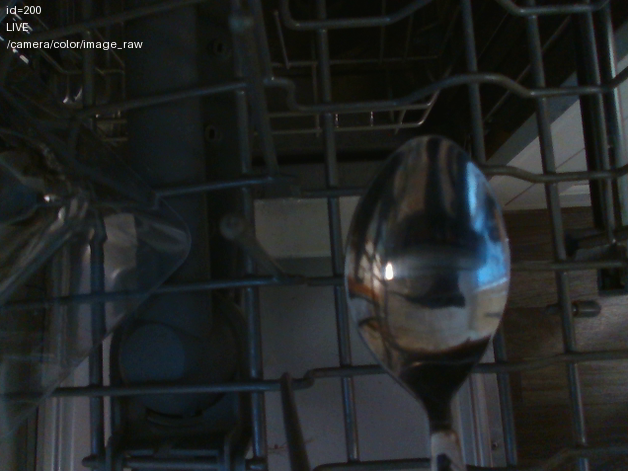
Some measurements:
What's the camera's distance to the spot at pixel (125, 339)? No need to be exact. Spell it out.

twenty centimetres

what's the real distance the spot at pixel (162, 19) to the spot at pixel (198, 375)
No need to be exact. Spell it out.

twelve centimetres

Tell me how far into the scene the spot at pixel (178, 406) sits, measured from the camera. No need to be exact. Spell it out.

twenty centimetres

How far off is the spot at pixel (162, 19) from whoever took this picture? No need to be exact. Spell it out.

twenty centimetres

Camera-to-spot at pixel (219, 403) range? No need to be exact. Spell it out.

twenty centimetres

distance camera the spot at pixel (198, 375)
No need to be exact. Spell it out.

twenty centimetres

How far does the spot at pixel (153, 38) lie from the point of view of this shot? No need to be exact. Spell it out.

twenty centimetres

